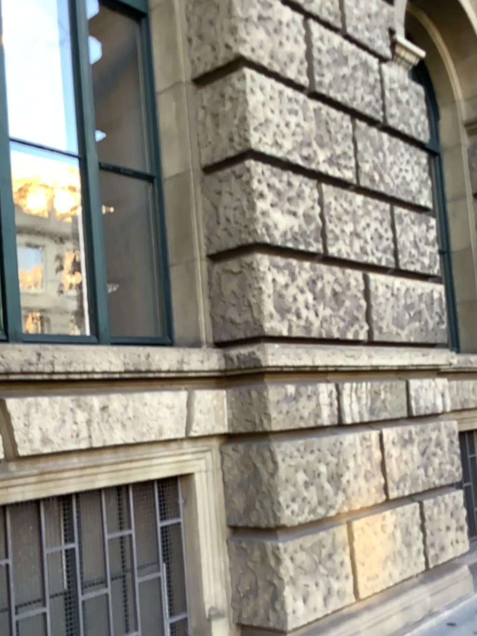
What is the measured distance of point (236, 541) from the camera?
3.93 metres

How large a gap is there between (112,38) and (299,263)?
6.04 feet

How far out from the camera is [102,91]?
4.79 metres

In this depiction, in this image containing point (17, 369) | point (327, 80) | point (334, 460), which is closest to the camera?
point (17, 369)

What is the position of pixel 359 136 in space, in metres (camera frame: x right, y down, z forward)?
(0.79, -1.19, 4.96)

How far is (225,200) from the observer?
4097 mm

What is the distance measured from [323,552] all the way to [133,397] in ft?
4.72

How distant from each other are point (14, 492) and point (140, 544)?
99 cm

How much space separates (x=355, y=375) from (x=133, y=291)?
152 cm

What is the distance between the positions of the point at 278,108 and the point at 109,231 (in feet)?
4.50

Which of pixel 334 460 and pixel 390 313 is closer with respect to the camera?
pixel 334 460

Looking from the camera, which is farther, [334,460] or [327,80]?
[327,80]

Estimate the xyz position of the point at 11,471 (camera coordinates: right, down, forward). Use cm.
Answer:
(-93, 62, 297)

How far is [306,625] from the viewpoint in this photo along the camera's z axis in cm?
399

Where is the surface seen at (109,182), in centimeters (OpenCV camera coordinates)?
(-84, -88, 486)

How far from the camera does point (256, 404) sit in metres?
4.08

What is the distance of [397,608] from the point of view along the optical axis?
450 centimetres

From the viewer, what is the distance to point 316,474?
13.6 feet

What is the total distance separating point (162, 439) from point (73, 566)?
74 cm

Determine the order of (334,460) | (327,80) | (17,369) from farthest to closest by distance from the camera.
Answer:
(327,80) > (334,460) > (17,369)

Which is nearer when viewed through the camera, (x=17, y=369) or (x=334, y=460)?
(x=17, y=369)

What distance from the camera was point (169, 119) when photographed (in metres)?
4.31

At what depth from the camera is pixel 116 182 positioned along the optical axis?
4.87m
